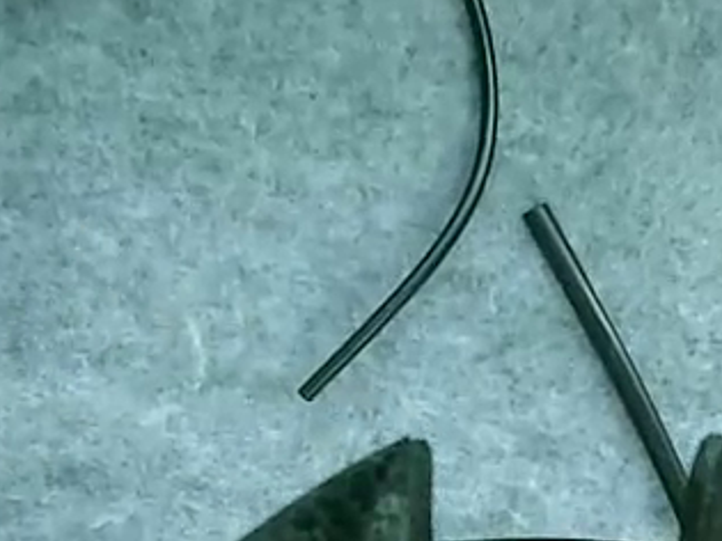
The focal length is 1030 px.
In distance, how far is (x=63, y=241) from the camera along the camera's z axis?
0.697 feet

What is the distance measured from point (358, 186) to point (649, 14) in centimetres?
6.5

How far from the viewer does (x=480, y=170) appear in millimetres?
196

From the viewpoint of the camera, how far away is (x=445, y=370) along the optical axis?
20.7 centimetres

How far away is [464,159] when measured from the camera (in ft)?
0.661

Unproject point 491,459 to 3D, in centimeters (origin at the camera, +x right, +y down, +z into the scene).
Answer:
(2.6, 3.8, 20.8)

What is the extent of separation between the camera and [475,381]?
0.678 feet

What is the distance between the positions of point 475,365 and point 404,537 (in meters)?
0.095

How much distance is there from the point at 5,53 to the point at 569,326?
0.120m

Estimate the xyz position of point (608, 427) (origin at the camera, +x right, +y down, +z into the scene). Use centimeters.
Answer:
(5.0, 3.2, 20.4)

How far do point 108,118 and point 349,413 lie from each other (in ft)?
0.242

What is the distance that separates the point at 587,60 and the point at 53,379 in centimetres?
12.2

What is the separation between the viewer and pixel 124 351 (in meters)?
0.214

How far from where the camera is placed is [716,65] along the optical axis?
0.192 meters

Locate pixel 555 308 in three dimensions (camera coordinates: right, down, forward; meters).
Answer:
(0.039, 0.008, 0.203)

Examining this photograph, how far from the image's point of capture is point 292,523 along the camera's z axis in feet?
0.370

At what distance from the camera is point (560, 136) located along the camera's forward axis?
0.198 meters

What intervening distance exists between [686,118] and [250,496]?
0.378 ft
